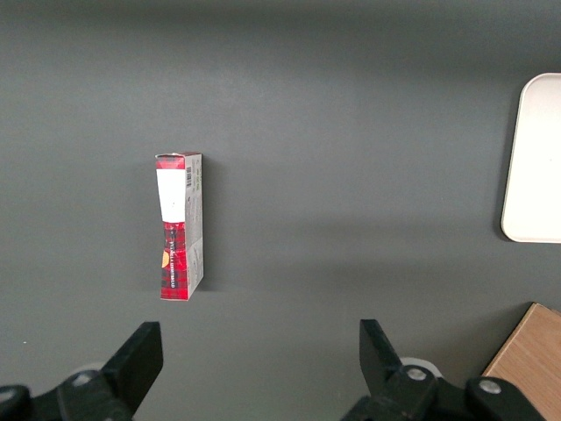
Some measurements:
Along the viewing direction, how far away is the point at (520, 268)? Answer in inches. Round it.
22 inches

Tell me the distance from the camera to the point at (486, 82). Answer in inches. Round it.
20 inches

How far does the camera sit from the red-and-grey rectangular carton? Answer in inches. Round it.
17 inches

